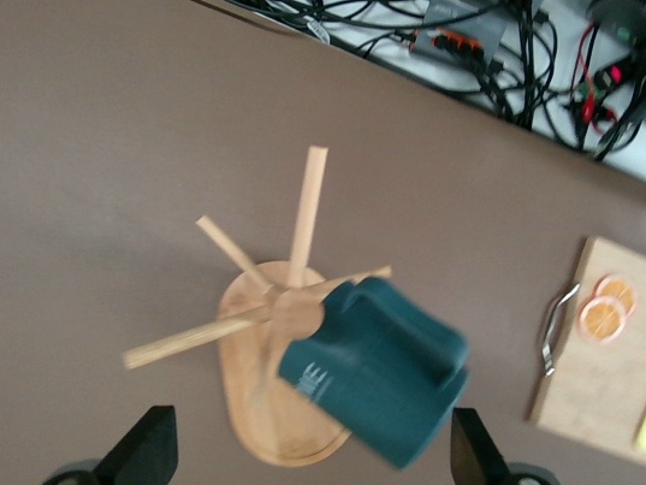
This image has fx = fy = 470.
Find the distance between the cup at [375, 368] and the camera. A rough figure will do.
0.26 meters
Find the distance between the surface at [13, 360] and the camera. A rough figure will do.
0.46 meters
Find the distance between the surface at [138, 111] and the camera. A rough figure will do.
0.50 meters
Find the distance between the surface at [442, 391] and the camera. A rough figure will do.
0.25 meters
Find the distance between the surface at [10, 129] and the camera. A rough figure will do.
0.48 meters
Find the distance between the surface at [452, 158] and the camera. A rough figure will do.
0.55 meters
